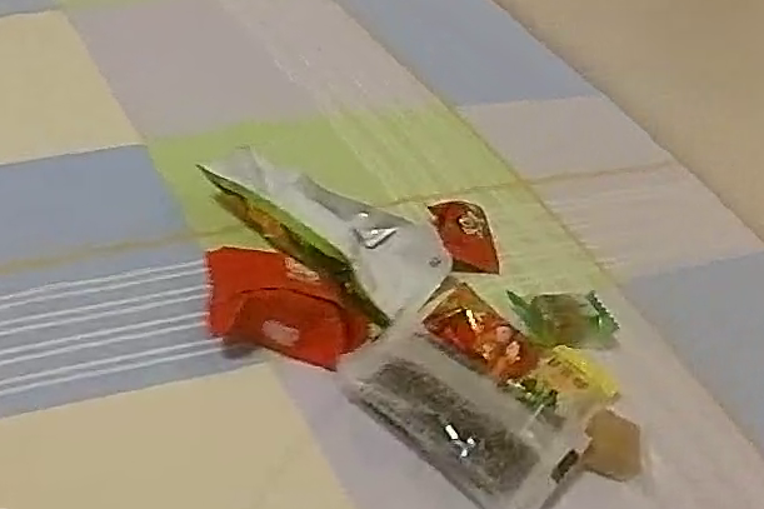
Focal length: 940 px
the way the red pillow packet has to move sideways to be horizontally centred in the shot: right.
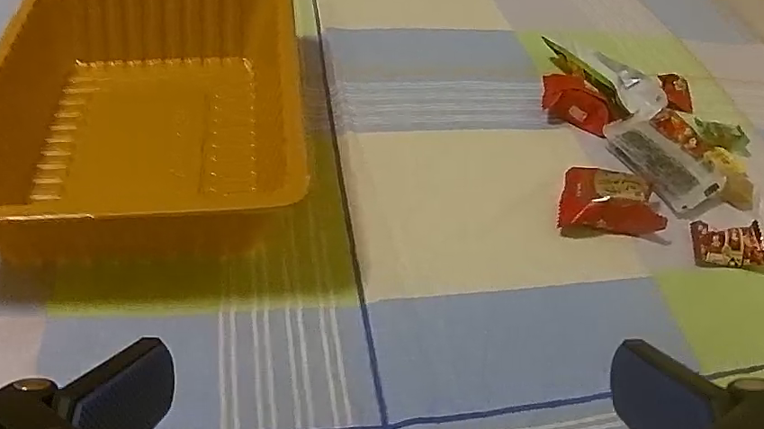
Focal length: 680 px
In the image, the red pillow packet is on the right.
